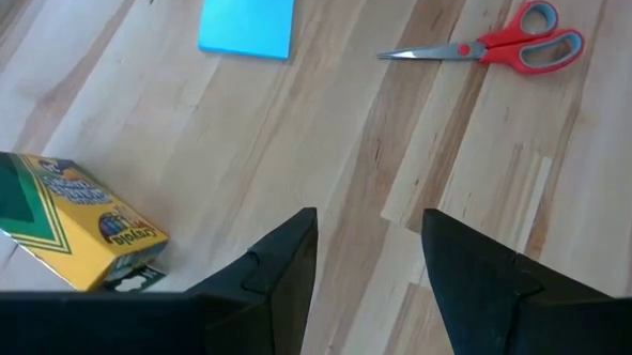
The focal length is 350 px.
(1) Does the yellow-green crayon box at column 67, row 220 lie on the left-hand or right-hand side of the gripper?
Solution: The side of the gripper that the yellow-green crayon box at column 67, row 220 is on is the left.
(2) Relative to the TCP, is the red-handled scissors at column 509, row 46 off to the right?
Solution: Yes
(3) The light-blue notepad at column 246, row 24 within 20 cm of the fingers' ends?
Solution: No
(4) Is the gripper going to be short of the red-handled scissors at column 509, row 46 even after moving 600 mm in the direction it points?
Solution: No
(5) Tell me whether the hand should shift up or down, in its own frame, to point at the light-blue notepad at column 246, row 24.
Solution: For pointing at the light-blue notepad at column 246, row 24, the required vertical shift in the gripper's own frame is up.
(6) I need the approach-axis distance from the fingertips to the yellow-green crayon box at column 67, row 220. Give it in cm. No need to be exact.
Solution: The gripper's remaining advance to be level with the yellow-green crayon box at column 67, row 220 is 8 cm.
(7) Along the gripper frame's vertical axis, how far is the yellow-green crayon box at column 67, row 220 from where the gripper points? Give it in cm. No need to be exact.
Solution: In the gripper frame, the vertical correction needed to align with the yellow-green crayon box at column 67, row 220 is 4 cm down.
